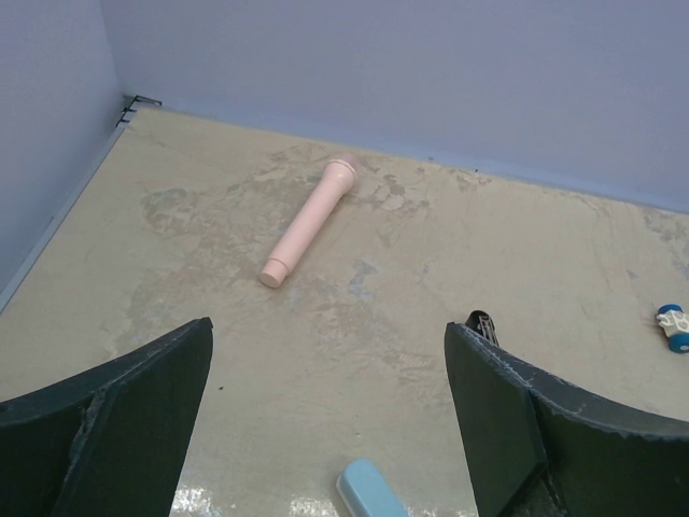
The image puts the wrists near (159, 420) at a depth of 105 millimetres.
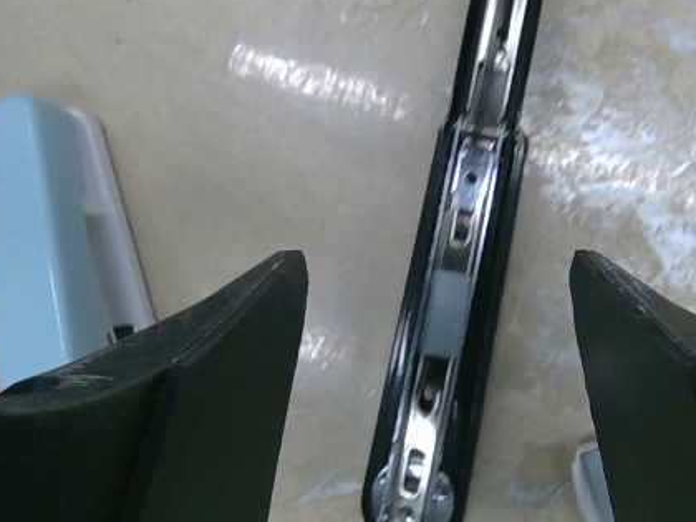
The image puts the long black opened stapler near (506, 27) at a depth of 217 millimetres.
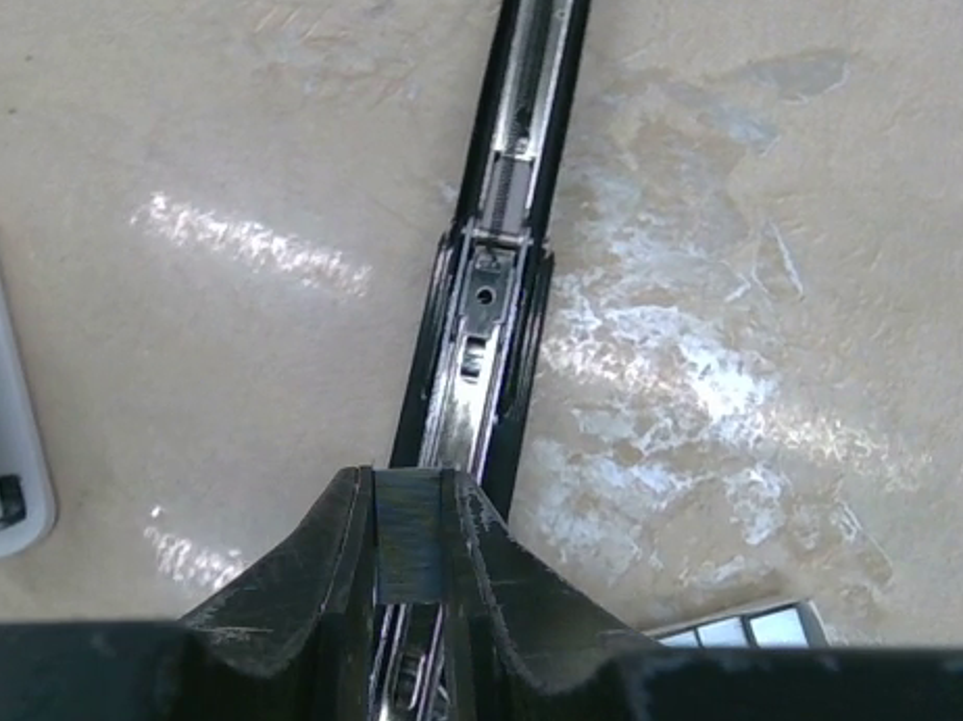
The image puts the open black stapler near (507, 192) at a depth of 209 millimetres.
